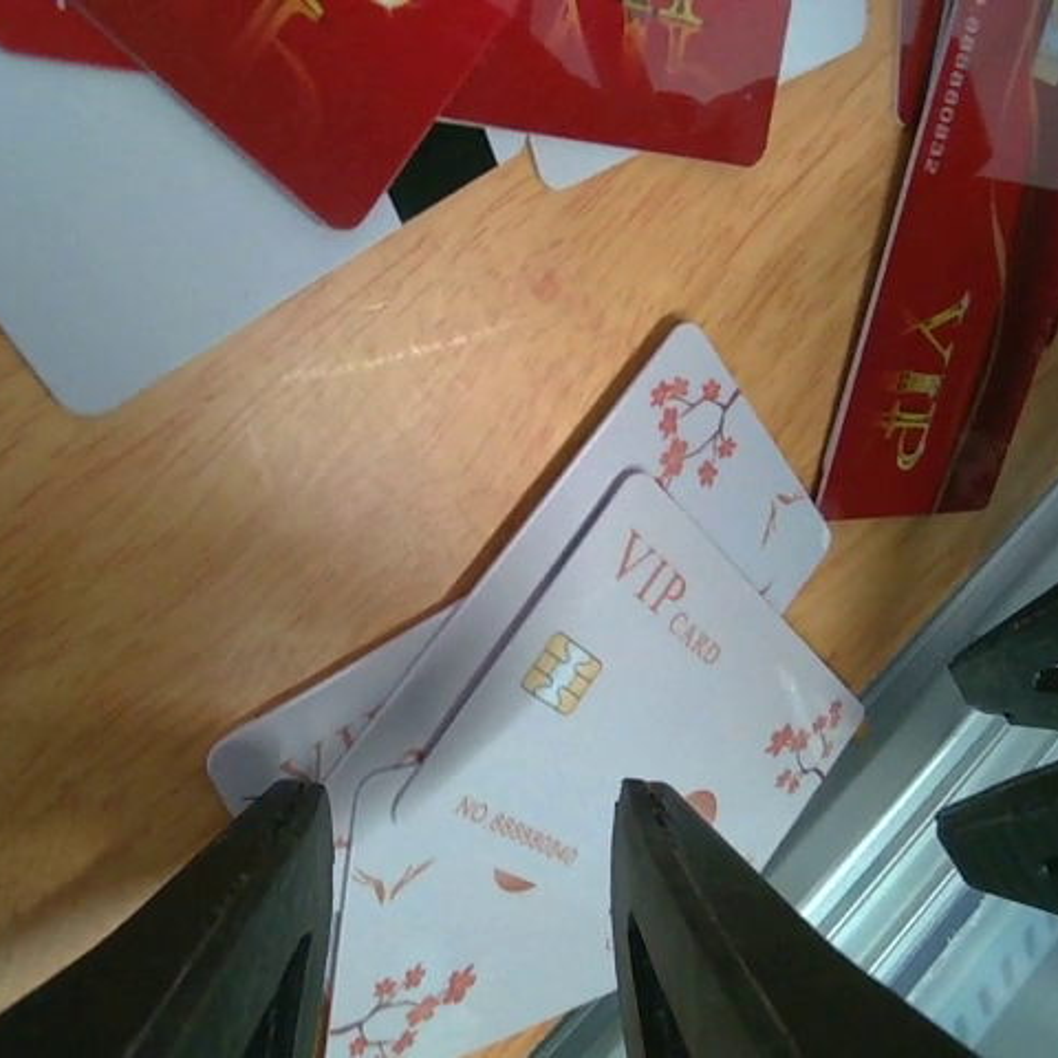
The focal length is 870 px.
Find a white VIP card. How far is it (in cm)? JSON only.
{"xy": [646, 666], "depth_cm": 12.4}
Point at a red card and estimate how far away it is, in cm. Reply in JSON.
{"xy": [646, 76], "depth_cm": 9.4}
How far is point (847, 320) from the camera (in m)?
0.127
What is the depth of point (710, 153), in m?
0.102
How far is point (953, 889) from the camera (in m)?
0.210
